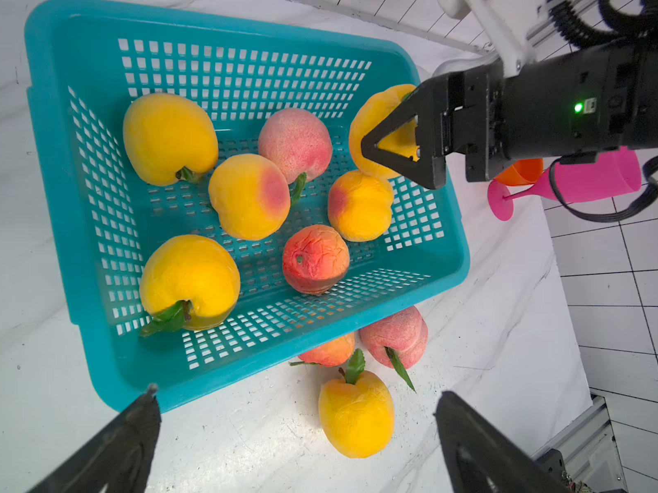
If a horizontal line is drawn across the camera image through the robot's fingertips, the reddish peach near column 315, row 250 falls above it.
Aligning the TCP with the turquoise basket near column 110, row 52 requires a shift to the left.
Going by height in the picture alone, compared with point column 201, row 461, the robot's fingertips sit higher.
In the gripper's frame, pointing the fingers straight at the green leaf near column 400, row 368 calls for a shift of 11.8 cm right and 15.3 cm down.
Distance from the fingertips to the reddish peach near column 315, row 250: 17.9 cm.
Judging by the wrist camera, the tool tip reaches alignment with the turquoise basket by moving up.
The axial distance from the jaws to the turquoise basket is 19.0 cm.
